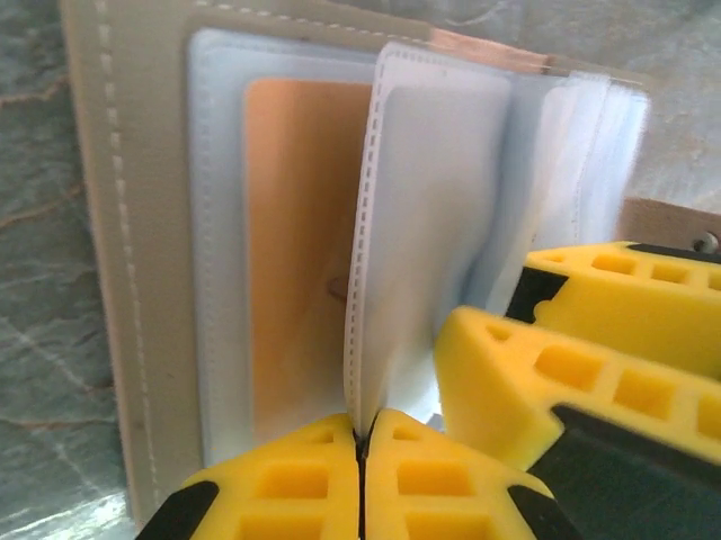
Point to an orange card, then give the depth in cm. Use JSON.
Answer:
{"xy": [295, 248], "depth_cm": 8.4}

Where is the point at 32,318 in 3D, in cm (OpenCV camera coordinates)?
(-4.7, 0.7, 6.4)

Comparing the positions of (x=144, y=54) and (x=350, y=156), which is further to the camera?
(x=350, y=156)

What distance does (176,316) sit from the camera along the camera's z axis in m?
0.076

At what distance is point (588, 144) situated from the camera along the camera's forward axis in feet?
0.423

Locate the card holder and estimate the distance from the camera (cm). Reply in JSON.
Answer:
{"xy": [101, 225], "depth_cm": 6.5}

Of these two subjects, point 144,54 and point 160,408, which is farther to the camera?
point 160,408

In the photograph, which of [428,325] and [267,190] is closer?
[267,190]

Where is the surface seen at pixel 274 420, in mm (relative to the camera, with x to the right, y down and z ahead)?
(-17, 32, 94)

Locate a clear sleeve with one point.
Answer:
(434, 225)

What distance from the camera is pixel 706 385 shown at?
0.073m

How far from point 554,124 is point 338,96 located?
0.188 feet

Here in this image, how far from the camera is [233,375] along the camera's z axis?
0.283 ft

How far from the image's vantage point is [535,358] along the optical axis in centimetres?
8.2

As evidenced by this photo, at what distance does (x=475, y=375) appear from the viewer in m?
0.087

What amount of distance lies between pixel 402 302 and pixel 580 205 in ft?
0.263

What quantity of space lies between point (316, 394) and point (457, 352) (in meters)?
0.032

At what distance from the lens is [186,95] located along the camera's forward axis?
65 mm

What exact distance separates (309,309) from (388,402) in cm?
3.0

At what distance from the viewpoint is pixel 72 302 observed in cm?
6.7
